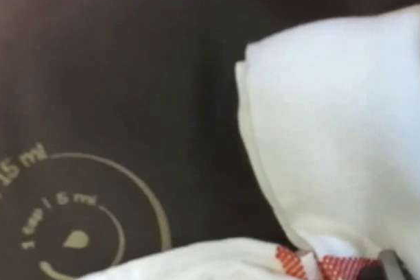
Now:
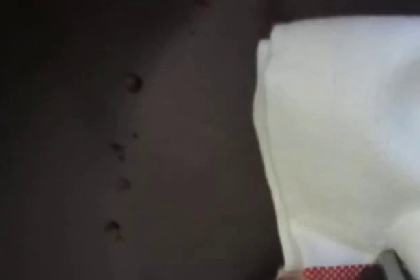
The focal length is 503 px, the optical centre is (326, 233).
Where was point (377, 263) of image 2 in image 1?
moved
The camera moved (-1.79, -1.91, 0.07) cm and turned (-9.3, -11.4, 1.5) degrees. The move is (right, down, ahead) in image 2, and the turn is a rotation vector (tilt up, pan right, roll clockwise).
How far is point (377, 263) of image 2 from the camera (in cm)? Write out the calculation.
Same point in image 1: it moved, so can't triangulate
Estimated depth ≈ 16.0 cm
